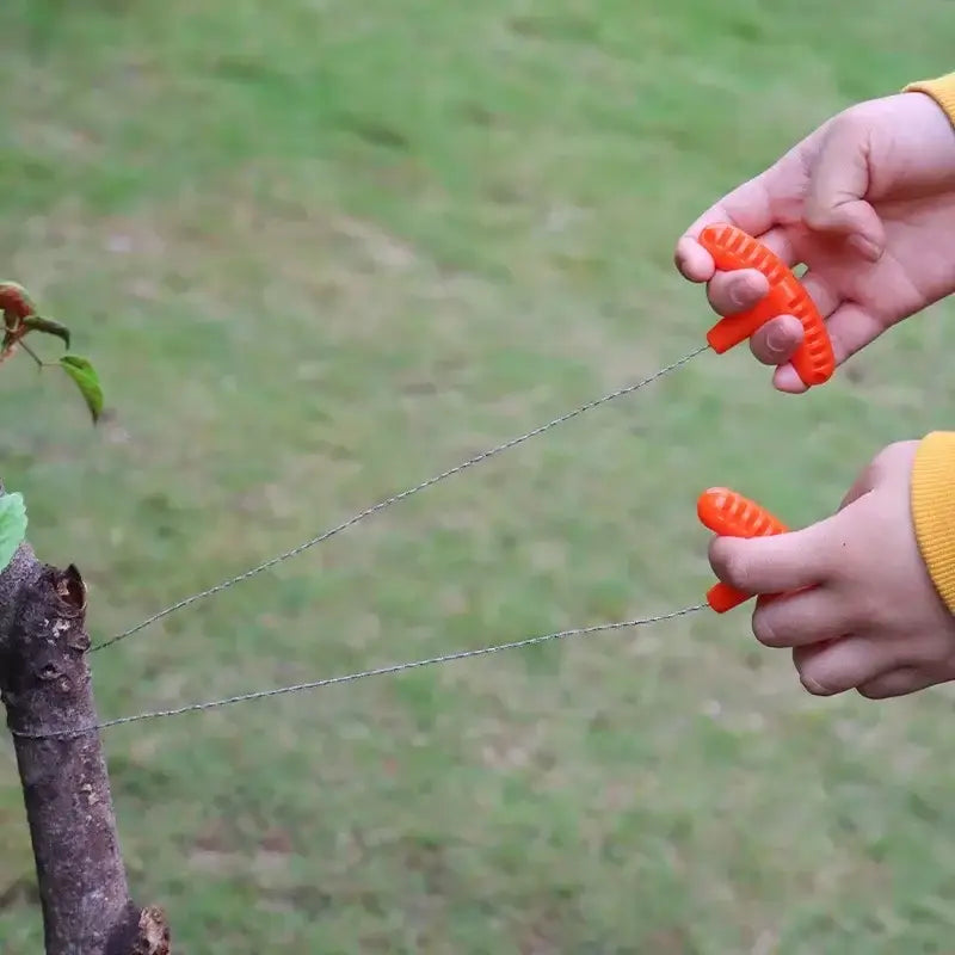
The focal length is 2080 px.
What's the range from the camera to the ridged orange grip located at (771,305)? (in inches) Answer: Approximately 33.1 inches
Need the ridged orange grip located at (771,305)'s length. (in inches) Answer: Approximately 3.1 inches
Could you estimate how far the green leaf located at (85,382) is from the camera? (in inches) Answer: Approximately 31.1 inches
